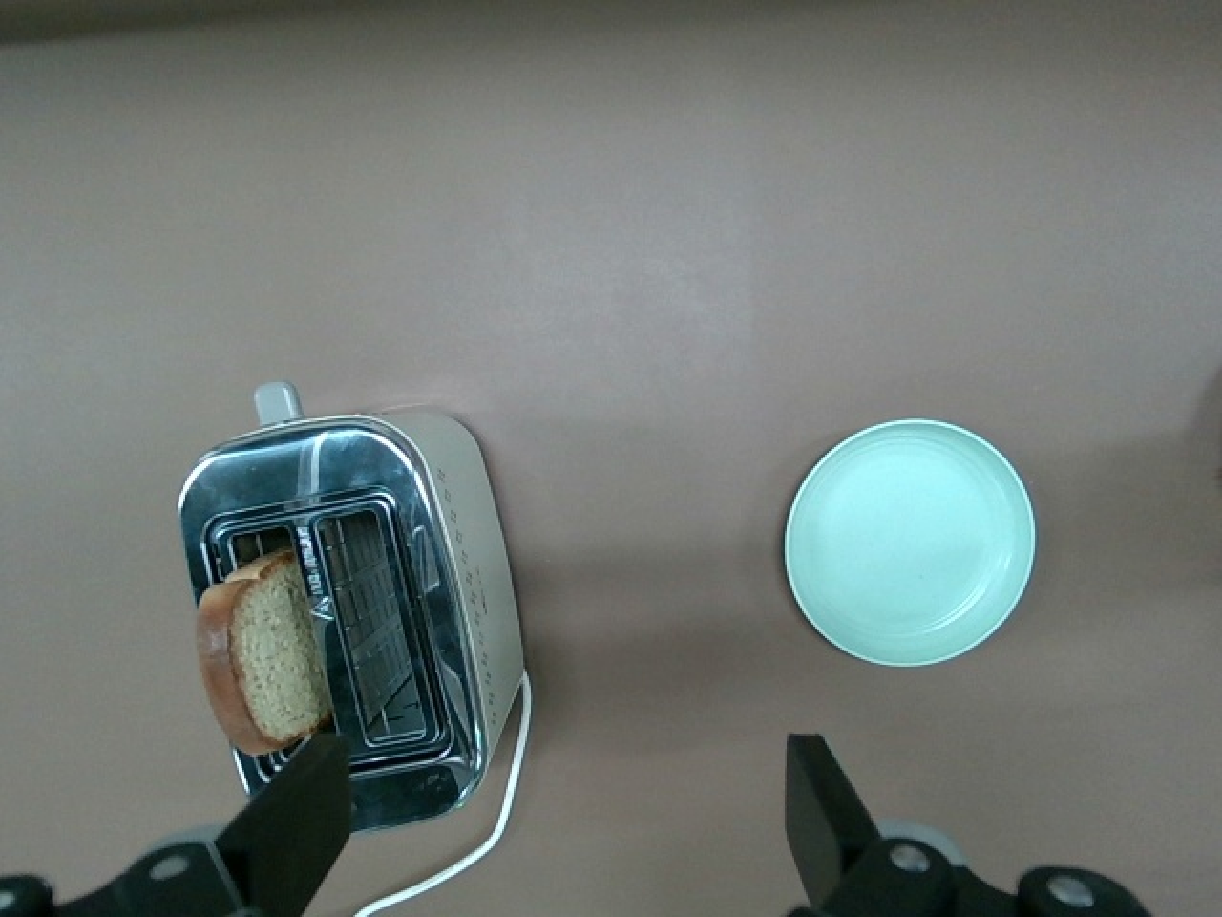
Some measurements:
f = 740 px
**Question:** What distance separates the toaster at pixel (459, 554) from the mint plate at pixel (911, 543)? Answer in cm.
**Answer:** About 36.8 centimeters.

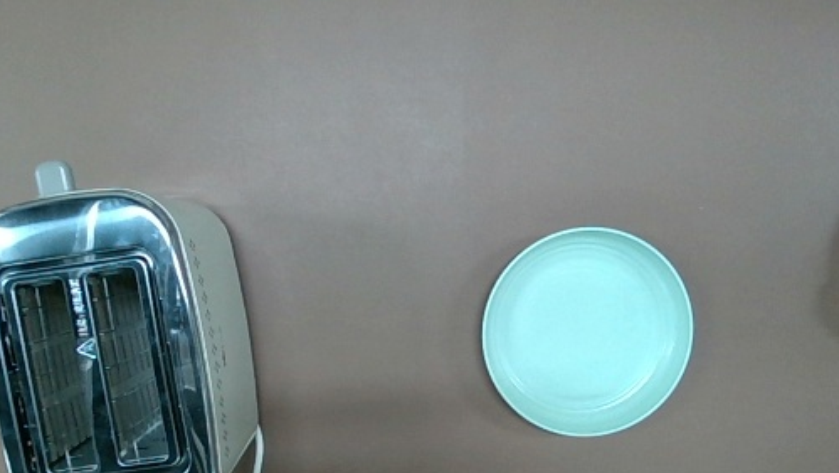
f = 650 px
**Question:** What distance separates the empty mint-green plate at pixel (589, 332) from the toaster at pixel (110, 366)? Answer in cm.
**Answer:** About 43.1 centimeters.

